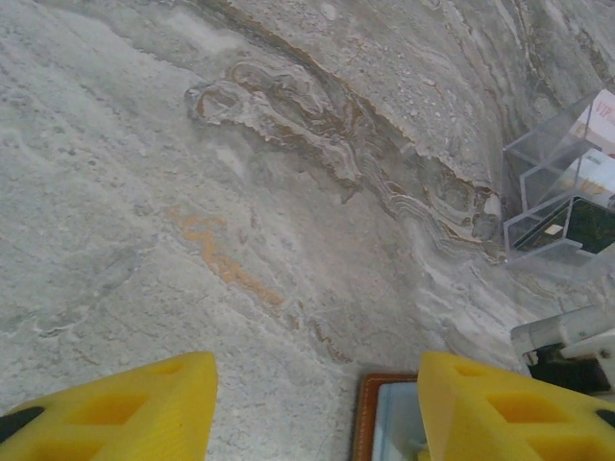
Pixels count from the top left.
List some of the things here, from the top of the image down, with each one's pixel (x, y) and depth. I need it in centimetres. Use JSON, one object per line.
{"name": "dark green card", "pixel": [591, 225], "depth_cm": 26.0}
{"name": "clear acrylic card holder", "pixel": [553, 226], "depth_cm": 25.5}
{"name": "brown leather tray", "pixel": [365, 417], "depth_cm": 20.7}

